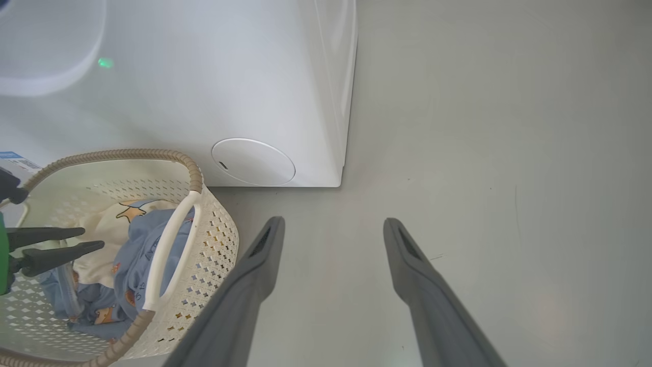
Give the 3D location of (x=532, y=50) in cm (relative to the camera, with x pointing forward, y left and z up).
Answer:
(45.1, -38.9, 25.6)

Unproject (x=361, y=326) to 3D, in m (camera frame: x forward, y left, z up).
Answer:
(0.277, -0.040, -0.159)

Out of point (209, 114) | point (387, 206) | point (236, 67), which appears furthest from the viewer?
point (387, 206)

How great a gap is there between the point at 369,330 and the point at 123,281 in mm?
308

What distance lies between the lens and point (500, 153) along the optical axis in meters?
0.354

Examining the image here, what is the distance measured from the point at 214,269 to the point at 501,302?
317 mm

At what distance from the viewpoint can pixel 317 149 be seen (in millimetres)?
281

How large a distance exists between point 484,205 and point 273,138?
0.279 m

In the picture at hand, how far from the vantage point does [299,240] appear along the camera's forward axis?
0.342 meters

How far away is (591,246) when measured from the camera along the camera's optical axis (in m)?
0.271

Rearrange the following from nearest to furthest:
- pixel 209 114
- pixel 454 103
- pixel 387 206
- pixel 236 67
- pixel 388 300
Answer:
pixel 236 67 → pixel 209 114 → pixel 388 300 → pixel 387 206 → pixel 454 103

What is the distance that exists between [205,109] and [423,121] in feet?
1.073

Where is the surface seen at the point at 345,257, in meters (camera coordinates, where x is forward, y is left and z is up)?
(0.319, -0.025, -0.093)

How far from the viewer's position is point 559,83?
399 millimetres

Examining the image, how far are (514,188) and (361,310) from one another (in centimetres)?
25.4

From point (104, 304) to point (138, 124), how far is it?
23.7 cm

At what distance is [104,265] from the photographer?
1.021 ft

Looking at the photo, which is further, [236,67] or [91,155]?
[91,155]

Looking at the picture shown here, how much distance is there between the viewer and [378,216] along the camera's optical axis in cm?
33.9

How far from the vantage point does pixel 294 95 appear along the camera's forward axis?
21.7 cm

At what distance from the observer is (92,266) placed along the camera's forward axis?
305mm

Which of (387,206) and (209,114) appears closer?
(209,114)

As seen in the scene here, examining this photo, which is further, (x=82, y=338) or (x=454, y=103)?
(x=454, y=103)
